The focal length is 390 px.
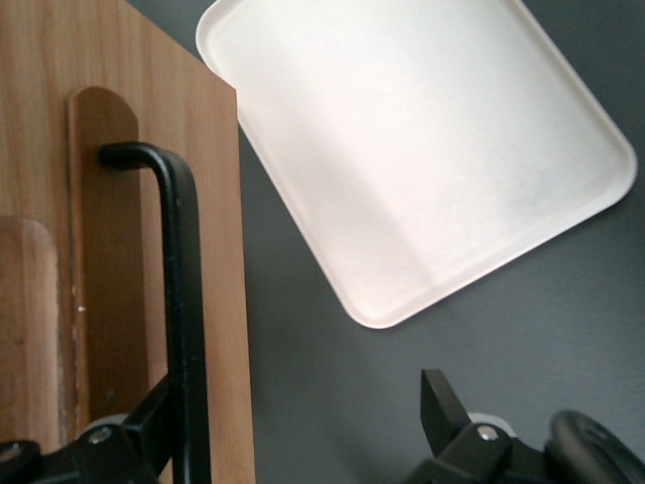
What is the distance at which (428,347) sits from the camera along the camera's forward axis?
0.366m

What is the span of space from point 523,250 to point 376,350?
0.164 metres

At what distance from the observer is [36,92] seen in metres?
0.126

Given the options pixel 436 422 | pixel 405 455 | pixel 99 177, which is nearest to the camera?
pixel 436 422

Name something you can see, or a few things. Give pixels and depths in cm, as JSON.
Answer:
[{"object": "thin black bar handle", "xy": [184, 303], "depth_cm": 12.4}]

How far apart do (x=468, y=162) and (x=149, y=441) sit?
33.0 centimetres

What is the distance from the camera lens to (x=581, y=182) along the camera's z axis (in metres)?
0.329

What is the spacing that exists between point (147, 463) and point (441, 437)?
83 millimetres

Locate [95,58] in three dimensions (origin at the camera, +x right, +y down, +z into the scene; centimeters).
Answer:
(-8.9, -7.1, 14.8)

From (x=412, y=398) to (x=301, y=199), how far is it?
0.225 meters

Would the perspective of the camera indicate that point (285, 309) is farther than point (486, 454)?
Yes

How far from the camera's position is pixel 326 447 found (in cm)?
39.5

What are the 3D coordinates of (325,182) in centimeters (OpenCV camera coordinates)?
(-0.2, -6.1, 39.4)

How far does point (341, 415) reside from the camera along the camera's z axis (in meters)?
0.391

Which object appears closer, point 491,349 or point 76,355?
point 76,355

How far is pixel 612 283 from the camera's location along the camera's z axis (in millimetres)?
323

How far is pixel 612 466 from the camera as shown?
0.083m

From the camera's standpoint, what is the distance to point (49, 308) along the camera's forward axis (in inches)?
5.02
